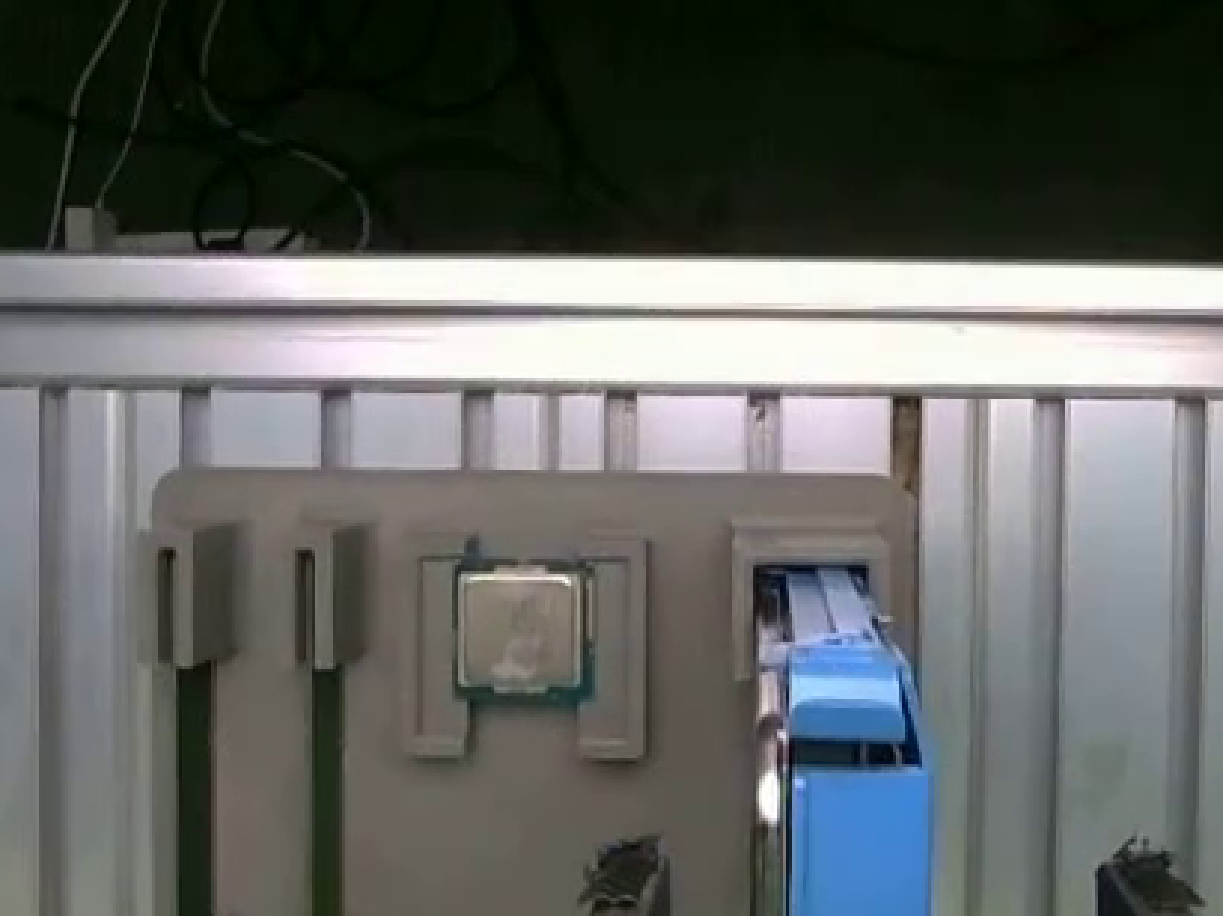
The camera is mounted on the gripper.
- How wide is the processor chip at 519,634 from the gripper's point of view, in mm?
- 35 millimeters wide.
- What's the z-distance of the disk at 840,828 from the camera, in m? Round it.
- Roughly 0.17 meters from the viewpoint.
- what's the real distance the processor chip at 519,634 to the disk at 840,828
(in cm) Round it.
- 16 centimeters
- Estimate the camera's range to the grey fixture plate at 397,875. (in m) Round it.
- Its depth is about 0.32 meters.
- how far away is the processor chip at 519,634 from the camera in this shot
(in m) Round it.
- Looks like 0.31 meters.
